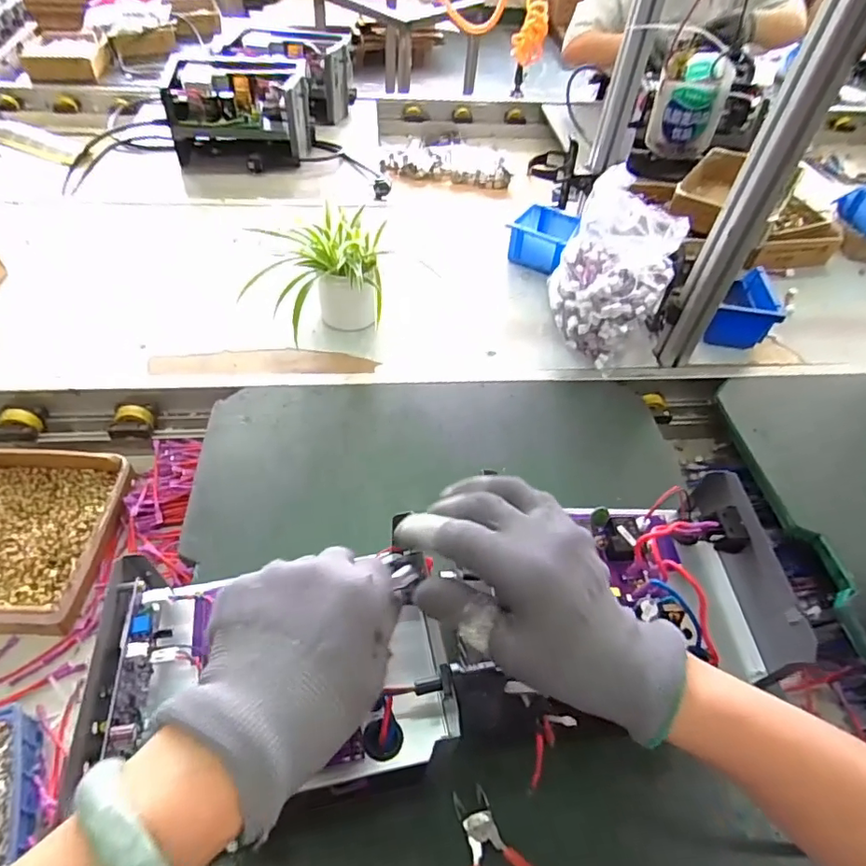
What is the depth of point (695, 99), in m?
0.494
